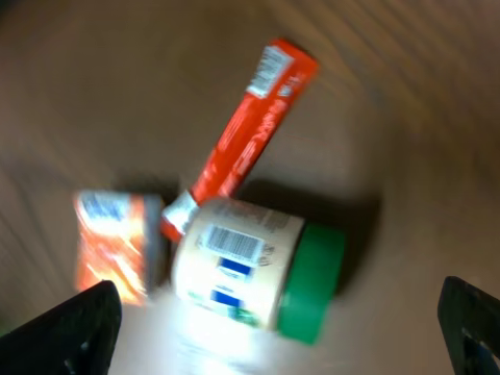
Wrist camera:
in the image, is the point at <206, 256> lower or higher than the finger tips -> higher
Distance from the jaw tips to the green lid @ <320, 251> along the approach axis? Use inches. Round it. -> 3
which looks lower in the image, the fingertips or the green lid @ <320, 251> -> the fingertips
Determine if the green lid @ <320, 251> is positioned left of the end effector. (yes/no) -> no
